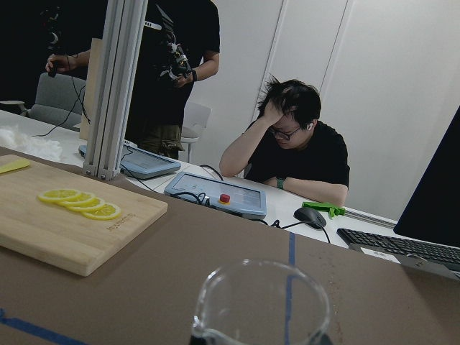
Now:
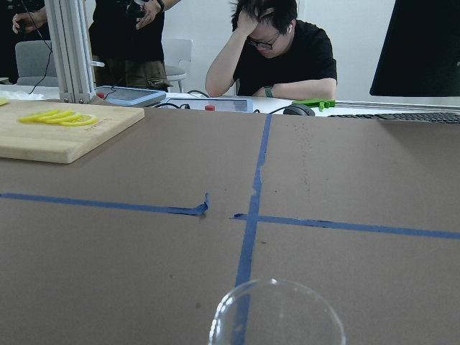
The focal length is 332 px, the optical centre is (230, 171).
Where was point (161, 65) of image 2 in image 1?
[178, 129]
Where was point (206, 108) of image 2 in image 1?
[221, 197]
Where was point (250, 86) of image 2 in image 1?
[263, 173]
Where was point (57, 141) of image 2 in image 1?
[78, 243]
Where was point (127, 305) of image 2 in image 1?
out of view
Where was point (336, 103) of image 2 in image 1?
[345, 212]
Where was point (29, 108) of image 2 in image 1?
[51, 180]
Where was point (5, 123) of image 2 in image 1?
[23, 199]
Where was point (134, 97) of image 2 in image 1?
[149, 164]
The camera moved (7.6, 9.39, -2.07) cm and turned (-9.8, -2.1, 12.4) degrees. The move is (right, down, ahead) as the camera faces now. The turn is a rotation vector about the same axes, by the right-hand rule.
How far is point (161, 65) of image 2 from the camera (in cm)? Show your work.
Match in image 1: (178, 129)
Lens distortion: small
Without the rotation = (178, 129) rotated by (9.8, 2.1, -12.4) degrees = (175, 82)
Disparity in y = 82 - 65 = 17 px
Pixels from centre = 82 - 171 = -89 px
Depth = (focal length · move down - pixels from centre · move ahead) / disparity = (332 · 9.39 - (-89) · (-2.07)) / 17 = (3117.48 - 184.23) / 17 = 2933.25 / 17 = 172.5 cm
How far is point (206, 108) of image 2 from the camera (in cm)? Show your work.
Match in image 1: (221, 197)
Lens distortion: small
Without the rotation = (221, 197) rotated by (9.8, 2.1, -12.4) degrees = (233, 141)
Disparity in y = 141 - 108 = 33 px
Pixels from centre = 141 - 171 = -30 px
Depth = (focal length · move down - pixels from centre · move ahead) / disparity = (332 · 9.39 - (-30) · (-2.07)) / 33 = (3117.48 - 62.1) / 33 = 3055.38 / 33 = 92.6 cm
